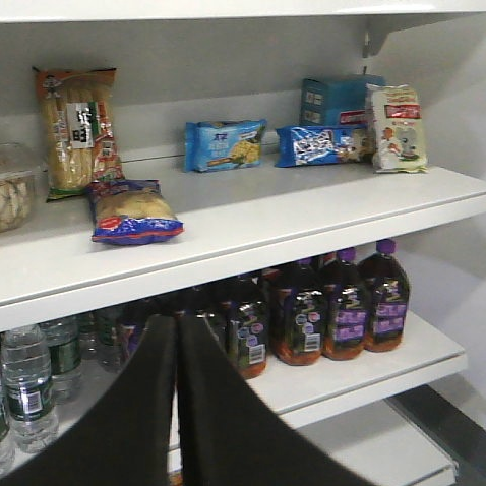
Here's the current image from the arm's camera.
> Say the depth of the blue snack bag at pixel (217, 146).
Around 87.5 centimeters.
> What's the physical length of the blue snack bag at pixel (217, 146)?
Around 14.0 centimeters.
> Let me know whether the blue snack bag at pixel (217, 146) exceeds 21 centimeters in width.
No.
